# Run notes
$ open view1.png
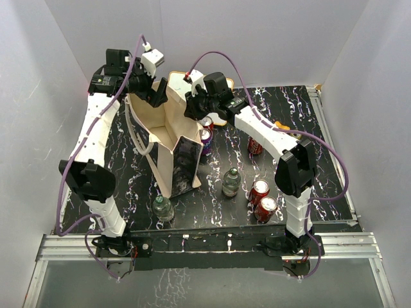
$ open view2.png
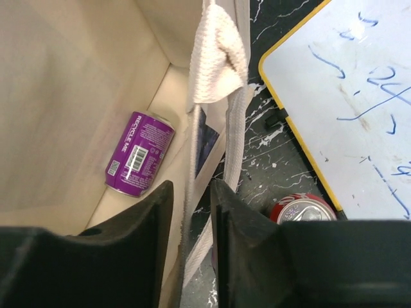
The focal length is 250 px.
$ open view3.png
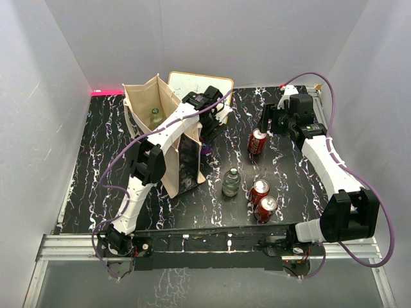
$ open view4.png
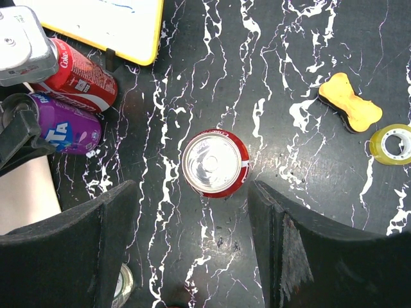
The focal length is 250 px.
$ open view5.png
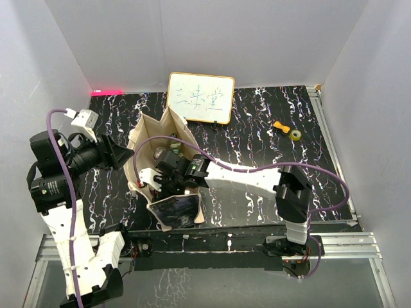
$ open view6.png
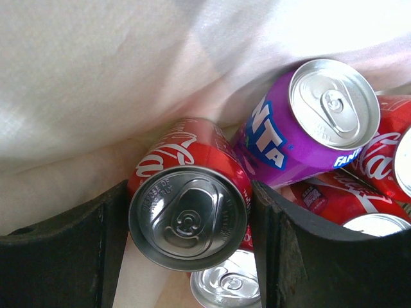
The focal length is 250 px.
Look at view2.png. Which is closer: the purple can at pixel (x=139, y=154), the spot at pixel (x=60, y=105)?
The spot at pixel (x=60, y=105)
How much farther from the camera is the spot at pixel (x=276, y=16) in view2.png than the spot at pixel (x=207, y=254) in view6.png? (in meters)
0.288 metres
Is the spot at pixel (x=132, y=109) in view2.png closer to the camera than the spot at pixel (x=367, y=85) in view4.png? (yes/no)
No
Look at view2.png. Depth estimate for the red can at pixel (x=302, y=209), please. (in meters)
Approximately 0.236 metres
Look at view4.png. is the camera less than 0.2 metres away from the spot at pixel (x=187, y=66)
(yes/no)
No
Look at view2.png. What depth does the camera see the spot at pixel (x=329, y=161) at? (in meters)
Approximately 0.313 metres
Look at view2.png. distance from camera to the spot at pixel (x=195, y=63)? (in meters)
Approximately 0.118 metres
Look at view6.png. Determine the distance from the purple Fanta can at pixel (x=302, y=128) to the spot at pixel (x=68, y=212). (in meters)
Approximately 0.114 metres
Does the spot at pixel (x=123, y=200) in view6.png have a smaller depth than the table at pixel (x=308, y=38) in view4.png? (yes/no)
Yes
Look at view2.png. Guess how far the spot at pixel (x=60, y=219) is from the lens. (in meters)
Approximately 0.315 metres
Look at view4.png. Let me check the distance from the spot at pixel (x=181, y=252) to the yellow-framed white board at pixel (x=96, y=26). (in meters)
Approximately 0.334 metres
